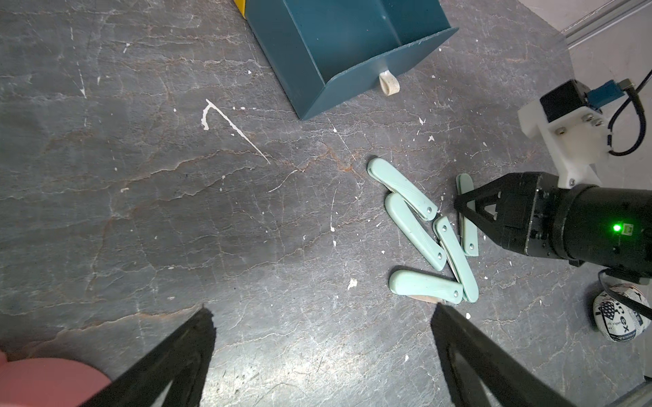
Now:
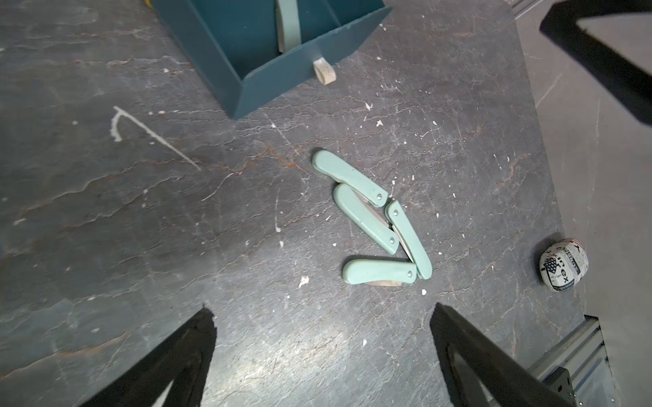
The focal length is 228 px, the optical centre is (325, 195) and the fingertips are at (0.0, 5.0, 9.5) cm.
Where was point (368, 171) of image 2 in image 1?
[419, 184]
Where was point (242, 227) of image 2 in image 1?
[301, 221]
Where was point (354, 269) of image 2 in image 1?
[400, 280]
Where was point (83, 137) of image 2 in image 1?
[179, 123]
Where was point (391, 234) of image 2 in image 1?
[439, 250]
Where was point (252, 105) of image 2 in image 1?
[321, 109]
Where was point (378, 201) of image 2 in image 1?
[427, 214]
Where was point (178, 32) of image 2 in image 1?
[264, 39]
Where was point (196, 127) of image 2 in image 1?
[269, 124]
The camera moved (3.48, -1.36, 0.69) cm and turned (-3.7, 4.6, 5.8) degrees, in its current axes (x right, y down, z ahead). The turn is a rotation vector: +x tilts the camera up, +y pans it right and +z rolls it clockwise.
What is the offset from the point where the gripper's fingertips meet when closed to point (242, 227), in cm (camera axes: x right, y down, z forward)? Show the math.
In image 1: (301, 221)
Lens distortion: small
Corrected for the turn = (301, 221) rotated by (3.7, -4.6, -5.8) degrees = (285, 210)
Parallax in x = 285 - 242 = 43 px
Pixels from centre = 285 - 325 = -40 px
Depth = (focal length * move right - pixels from centre * move ahead) / parallax = (228 * 3.48 - (-40) * 0.69) / 43 = (793.44 - (-27.6)) / 43 = 821.04 / 43 = 19.1 cm
Right of the camera ≈ -6.9 cm
Down from the camera ≈ 2.5 cm
Offset = (right, down, depth) - fingertips = (-6.9, 2.5, 19.1) - (0.0, 5.0, 9.5) = (-6.9, -2.5, 9.6) cm
Would closing now pinch that exact spot? no
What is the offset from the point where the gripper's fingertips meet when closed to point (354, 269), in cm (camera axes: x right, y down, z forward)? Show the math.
In image 1: (400, 280)
Lens distortion: small
Corrected for the turn = (400, 280) rotated by (3.7, -4.6, -5.8) degrees = (386, 255)
Parallax in x = 386 - 354 = 32 px
Pixels from centre = 386 - 325 = 61 px
Depth = (focal length * move right - pixels from centre * move ahead) / parallax = (228 * 3.48 - 61 * 0.69) / 32 = (793.44 - 42.09) / 32 = 751.35 / 32 = 23.5 cm
Right of the camera ≈ 3.0 cm
Down from the camera ≈ 7.2 cm
Offset = (right, down, depth) - fingertips = (3.0, 7.2, 23.5) - (0.0, 5.0, 9.5) = (3.0, 2.2, 14.0) cm
Would closing now pinch that exact spot? no
